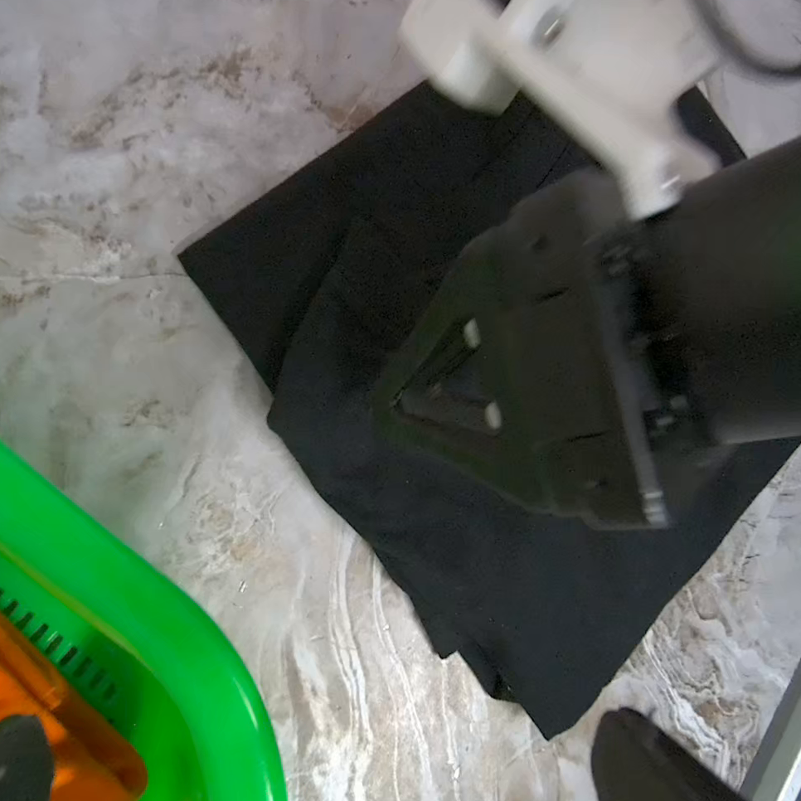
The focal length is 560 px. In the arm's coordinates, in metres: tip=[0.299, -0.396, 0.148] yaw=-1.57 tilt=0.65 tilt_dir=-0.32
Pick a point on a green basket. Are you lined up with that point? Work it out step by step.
Green basket: at (189, 704)
Where the gripper would land if it went straight down: (251, 607)
Gap right in the picture ~ -0.023 m
Gap up in the picture ~ -0.014 m
Picture right, in the arm's axes = (cos(yaw), sin(yaw)) = (cos(-1.57), sin(-1.57)) = (0.001, -1.000)
Picture up, in the arm's axes = (-sin(yaw), cos(yaw)) = (1.000, 0.001)
Move = gap right * picture right + gap up * picture up = -0.023 * (0.001, -1.000) + (-0.014) * (1.000, 0.001) = (-0.014, 0.023) m
Goal = tip + move = (0.299, -0.396) + (-0.014, 0.023) = (0.285, -0.373) m
Length of the move = sqrt((-0.014)**2 + 0.023**2) = 0.027 m
Lined up (within 0.02 m)? 0.027 >= 0.02, so no
